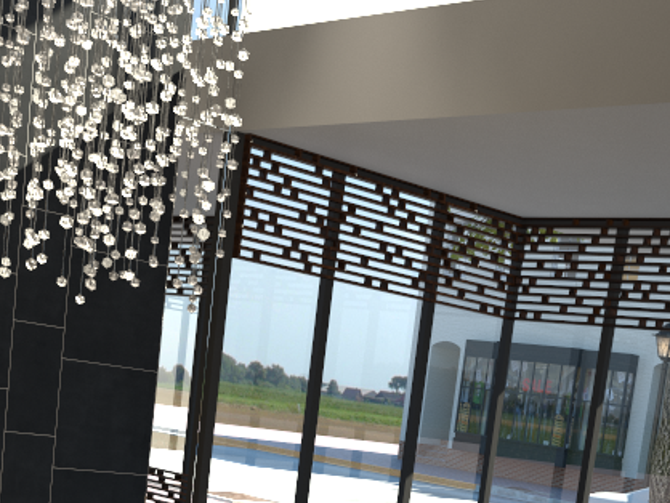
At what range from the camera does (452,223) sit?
899cm

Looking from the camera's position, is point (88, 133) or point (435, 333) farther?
point (435, 333)

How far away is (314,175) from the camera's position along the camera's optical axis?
831 centimetres

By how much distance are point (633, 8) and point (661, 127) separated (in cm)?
51

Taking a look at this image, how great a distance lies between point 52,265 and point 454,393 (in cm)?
292

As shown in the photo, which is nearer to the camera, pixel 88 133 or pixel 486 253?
pixel 88 133

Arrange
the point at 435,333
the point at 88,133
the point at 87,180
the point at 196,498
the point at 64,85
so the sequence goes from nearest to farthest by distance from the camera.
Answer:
1. the point at 87,180
2. the point at 88,133
3. the point at 64,85
4. the point at 196,498
5. the point at 435,333

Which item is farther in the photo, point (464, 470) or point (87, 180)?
point (464, 470)

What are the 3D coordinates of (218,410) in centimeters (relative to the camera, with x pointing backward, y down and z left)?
(-799, 88, 66)

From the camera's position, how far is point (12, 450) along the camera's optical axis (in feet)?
23.6

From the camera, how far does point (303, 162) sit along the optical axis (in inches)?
326

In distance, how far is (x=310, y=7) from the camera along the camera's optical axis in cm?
843

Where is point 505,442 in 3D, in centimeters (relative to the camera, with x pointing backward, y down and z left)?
(-926, 122, -112)

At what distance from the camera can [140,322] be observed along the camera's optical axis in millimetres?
7699

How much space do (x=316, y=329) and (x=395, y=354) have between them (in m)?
0.66

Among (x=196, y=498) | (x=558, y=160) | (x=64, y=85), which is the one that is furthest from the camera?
(x=196, y=498)

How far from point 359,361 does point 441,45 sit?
239 centimetres

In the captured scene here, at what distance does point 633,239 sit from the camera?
8755mm

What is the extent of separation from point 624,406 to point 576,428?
0.41 metres

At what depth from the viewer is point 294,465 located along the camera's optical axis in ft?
27.3

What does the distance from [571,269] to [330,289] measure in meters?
1.62

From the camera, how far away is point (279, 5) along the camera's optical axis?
830 cm

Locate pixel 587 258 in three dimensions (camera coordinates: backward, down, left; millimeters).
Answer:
(-9016, 26, -1593)
